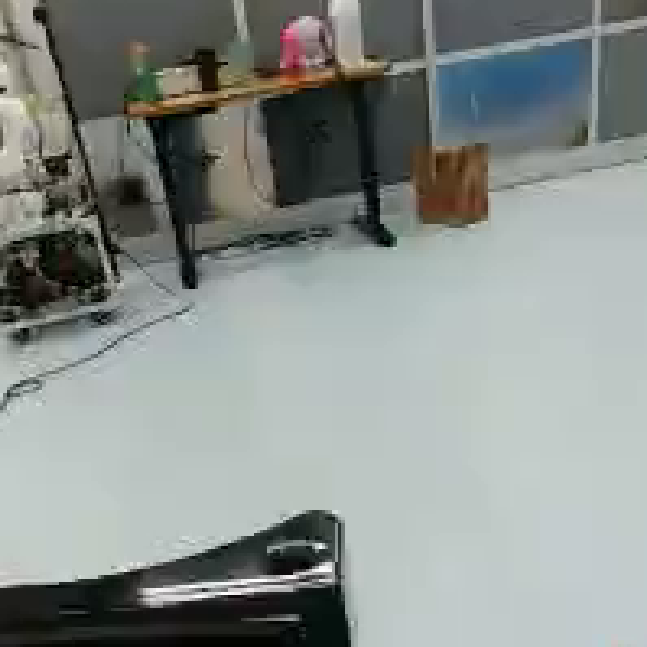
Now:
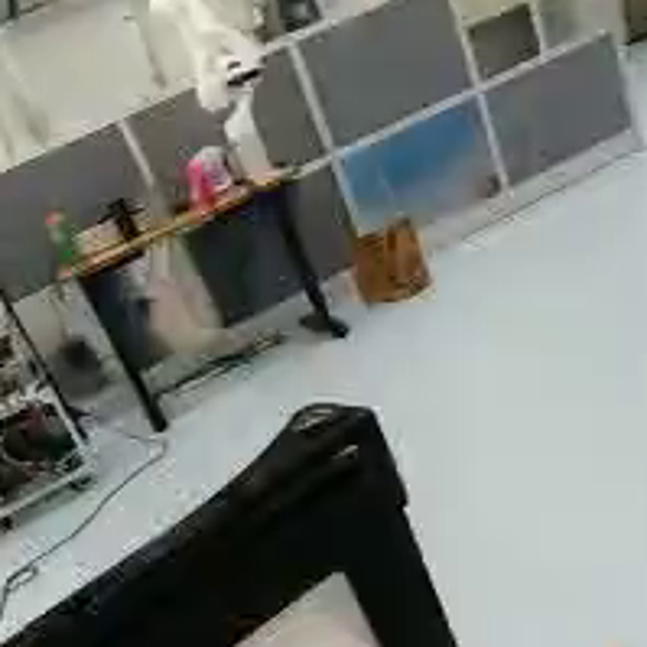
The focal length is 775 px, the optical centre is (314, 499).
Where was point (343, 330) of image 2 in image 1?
[390, 240]
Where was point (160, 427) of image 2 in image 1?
[190, 285]
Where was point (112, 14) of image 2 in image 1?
out of view
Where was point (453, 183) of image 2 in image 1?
[542, 122]
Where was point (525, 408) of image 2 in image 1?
[522, 360]
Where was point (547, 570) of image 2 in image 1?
[481, 505]
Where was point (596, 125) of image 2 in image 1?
out of view
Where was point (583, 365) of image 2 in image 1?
[590, 336]
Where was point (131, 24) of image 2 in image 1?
out of view
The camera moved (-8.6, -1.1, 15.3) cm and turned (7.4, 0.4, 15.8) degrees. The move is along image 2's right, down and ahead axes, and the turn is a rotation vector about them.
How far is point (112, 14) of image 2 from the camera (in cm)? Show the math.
Same point in image 1: out of view, so can't triangulate
Estimated depth ≈ 703.1 cm
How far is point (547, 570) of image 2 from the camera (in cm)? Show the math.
Same point in image 1: (481, 505)
Lens distortion: small
Without the rotation = (481, 505) rotated by (-7.4, -0.4, -15.8) degrees = (485, 559)
Parallax in x = 485 - 547 = -62 px
Pixels from centre = 485 - 314 = 171 px
Depth = (focal length × move right - pixels from centre × move ahead) / parallax = (775 × (-8.6) - 171 × 15.3) / (-62) = (-6665 - 2616.3) / (-62) = -9281.3 / (-62) = 149.7 cm
